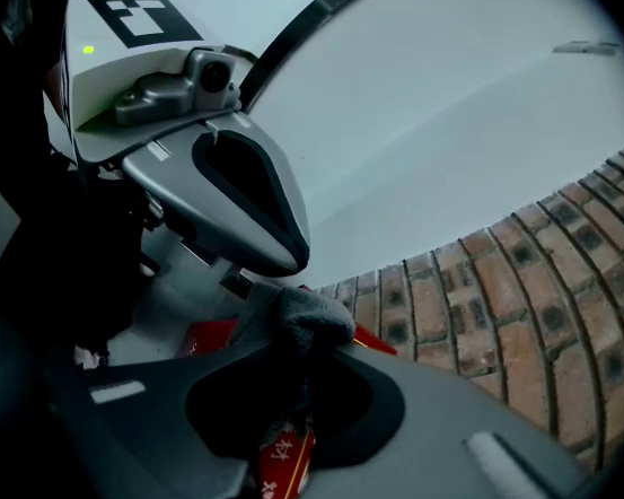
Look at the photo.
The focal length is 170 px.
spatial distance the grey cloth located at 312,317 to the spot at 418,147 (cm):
38.6
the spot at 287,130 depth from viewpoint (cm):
38.7
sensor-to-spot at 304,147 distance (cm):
40.9
